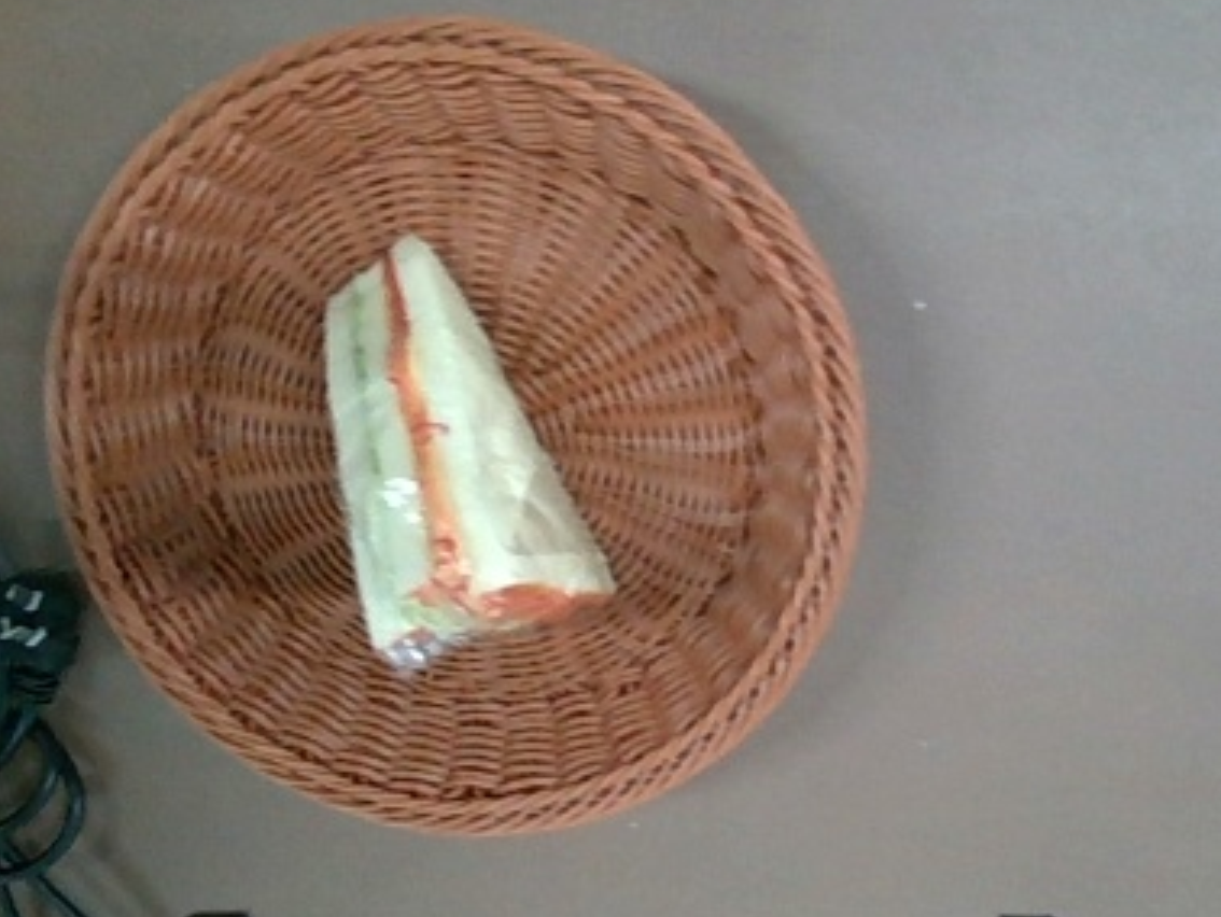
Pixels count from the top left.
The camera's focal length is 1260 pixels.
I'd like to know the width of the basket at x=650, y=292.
0.289m
